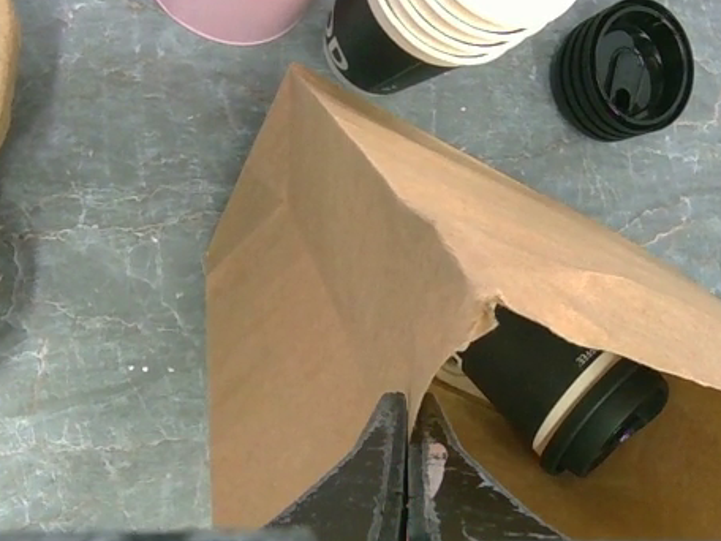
Do you know how wide the black lid at (622, 67) is, in mm? Reply in plain English. Answer: A grasp on the black lid at (622, 67) requires a jaw opening of about 99 millimeters.
Camera distance of the black lid at (622, 67), in mm? Reply in plain English. Answer: The z-distance from the camera to the black lid at (622, 67) is 477 millimeters.
Find the depth of the takeout coffee at (441, 0). [mm] Reply in plain English. Answer: The camera's distance to the takeout coffee at (441, 0) comes out to 294 millimeters.
